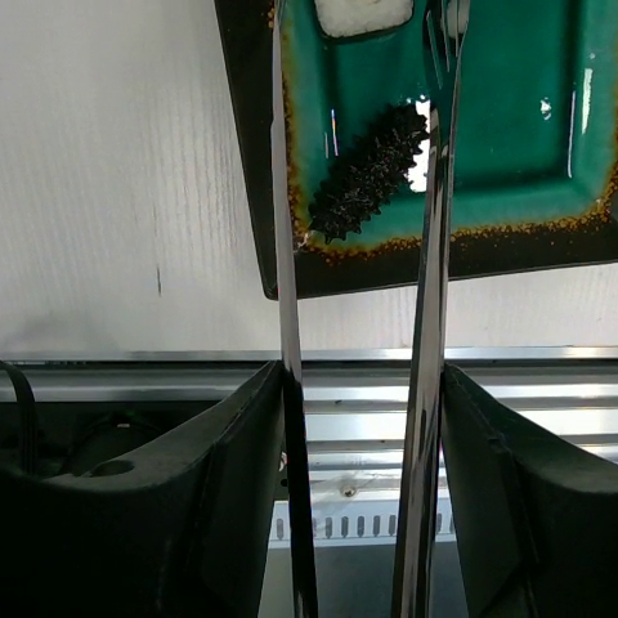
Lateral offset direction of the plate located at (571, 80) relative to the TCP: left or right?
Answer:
Right.
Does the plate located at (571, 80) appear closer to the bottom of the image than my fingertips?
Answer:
No.
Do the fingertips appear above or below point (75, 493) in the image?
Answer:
Above.
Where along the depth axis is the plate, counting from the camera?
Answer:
240 millimeters.
